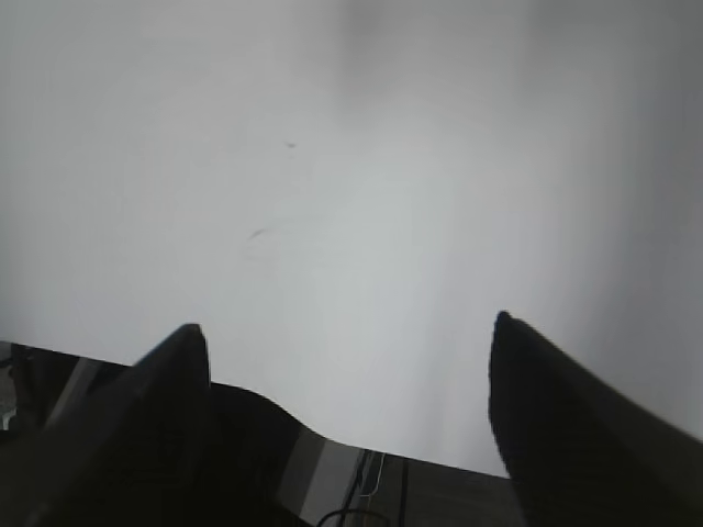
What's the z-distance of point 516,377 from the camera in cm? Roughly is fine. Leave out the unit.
11
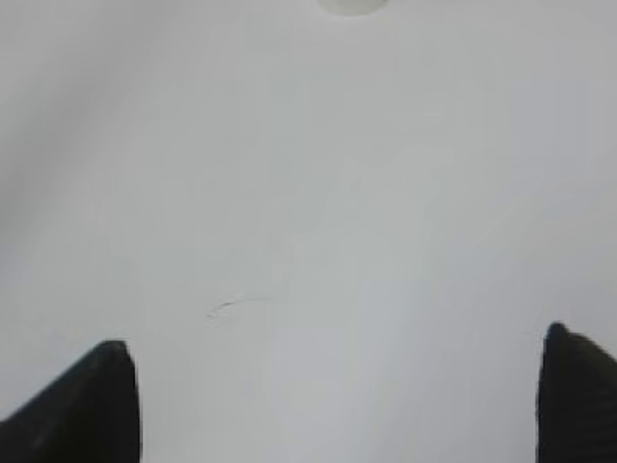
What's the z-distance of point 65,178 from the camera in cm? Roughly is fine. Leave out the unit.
48
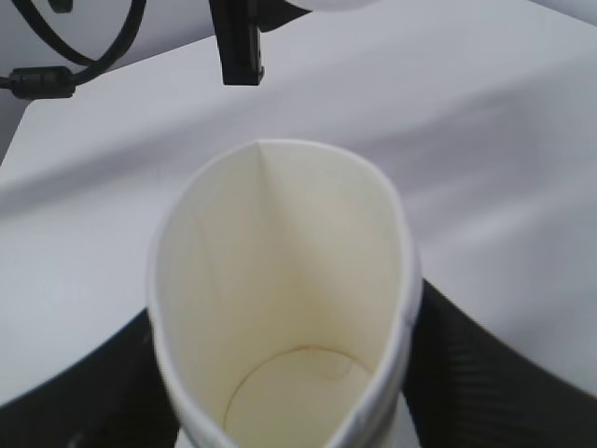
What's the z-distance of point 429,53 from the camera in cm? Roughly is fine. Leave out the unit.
46
